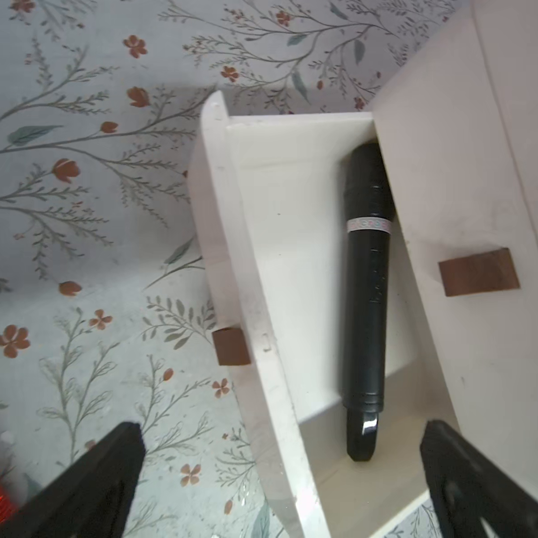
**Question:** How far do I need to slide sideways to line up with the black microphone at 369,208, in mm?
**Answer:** 62 millimetres right.

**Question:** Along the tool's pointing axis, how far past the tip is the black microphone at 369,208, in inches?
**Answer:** 6.6 inches.

